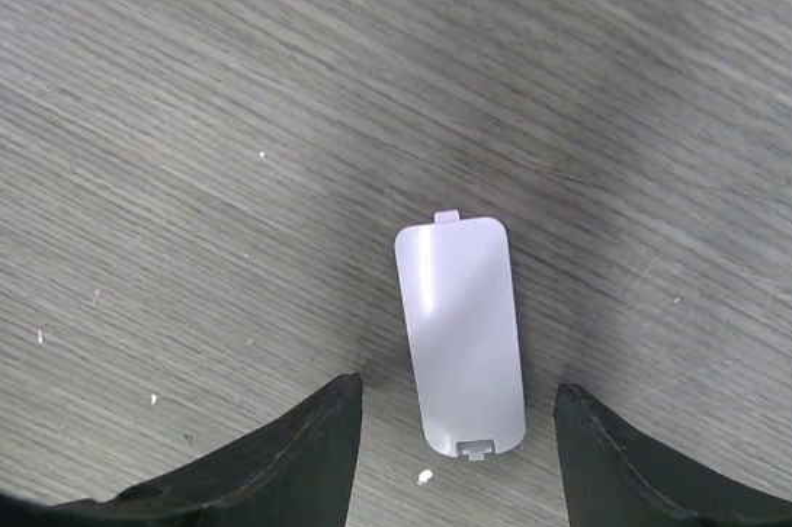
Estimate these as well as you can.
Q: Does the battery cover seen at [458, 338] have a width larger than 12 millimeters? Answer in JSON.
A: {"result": true}
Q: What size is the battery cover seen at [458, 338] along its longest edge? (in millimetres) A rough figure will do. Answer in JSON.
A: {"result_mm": 66}
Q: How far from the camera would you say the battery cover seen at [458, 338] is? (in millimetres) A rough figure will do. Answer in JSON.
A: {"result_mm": 139}
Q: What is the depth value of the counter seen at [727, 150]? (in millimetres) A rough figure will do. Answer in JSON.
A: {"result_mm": 127}
